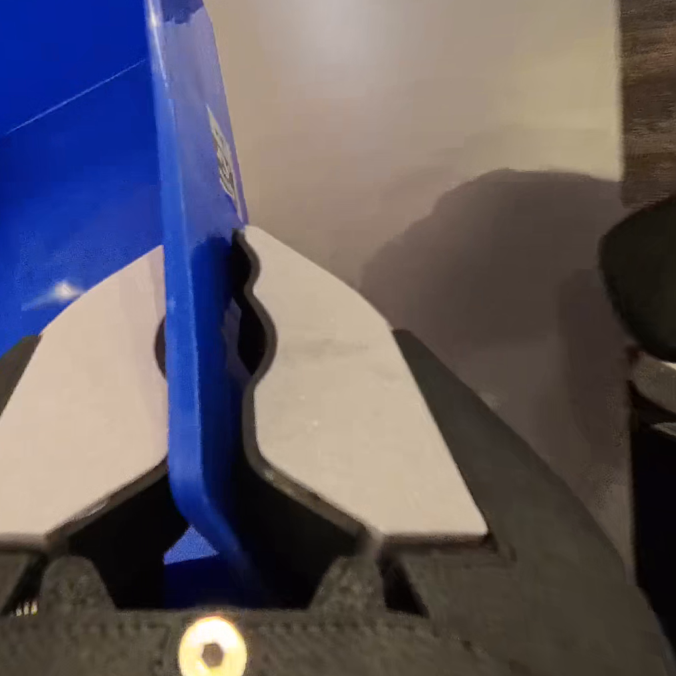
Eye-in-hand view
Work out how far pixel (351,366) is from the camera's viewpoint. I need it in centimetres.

Its depth is about 9.0 centimetres.

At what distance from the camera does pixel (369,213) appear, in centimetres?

34.5 centimetres from the camera.

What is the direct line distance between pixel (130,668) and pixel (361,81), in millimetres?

About 440 millimetres apart.

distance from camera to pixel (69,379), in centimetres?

It's roughly 7.7 centimetres from the lens.

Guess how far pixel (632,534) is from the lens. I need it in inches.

The camera is 9.1 inches from pixel (632,534).

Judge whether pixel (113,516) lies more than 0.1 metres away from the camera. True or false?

False.

